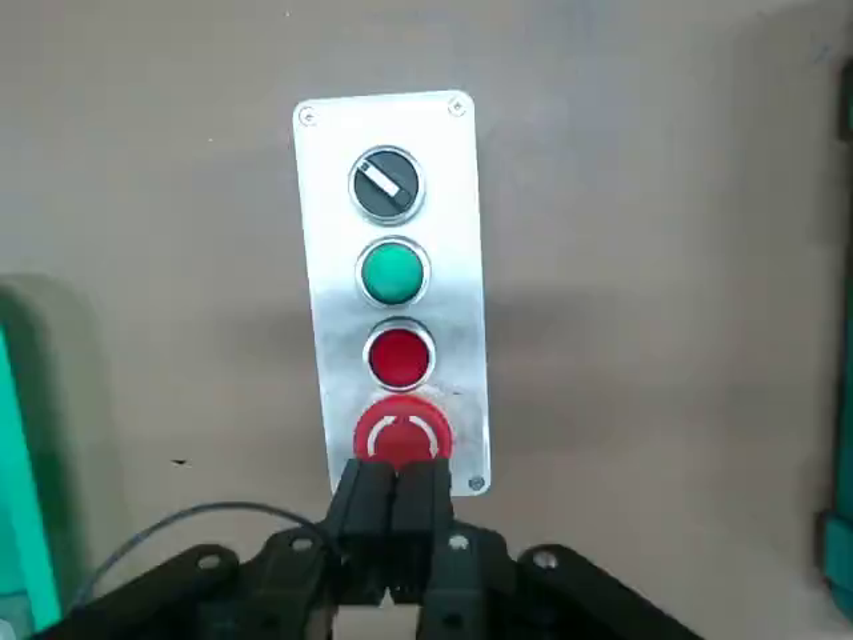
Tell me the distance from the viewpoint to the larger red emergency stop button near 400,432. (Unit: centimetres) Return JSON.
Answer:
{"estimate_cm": 19.9}
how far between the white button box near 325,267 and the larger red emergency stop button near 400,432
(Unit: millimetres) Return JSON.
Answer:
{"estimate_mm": 71}
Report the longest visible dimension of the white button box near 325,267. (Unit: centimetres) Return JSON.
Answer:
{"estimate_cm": 12.7}
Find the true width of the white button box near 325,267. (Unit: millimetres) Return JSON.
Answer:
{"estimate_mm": 70}
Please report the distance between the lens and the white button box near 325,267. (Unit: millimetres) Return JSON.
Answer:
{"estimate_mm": 205}
